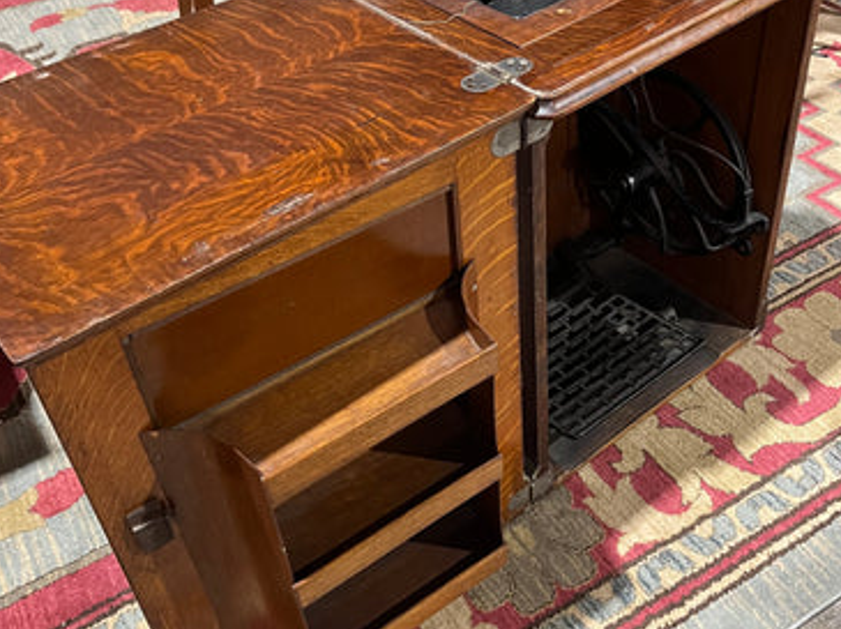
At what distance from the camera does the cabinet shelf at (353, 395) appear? About 1.27 meters.
